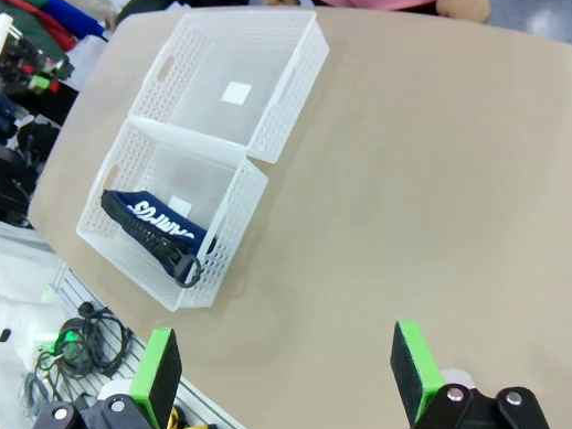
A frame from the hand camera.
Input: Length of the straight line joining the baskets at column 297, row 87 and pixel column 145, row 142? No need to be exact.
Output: 30 cm
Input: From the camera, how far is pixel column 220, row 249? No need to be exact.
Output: 50 cm
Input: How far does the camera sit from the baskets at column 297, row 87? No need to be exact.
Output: 52 cm
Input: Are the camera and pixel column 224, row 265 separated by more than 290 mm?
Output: yep
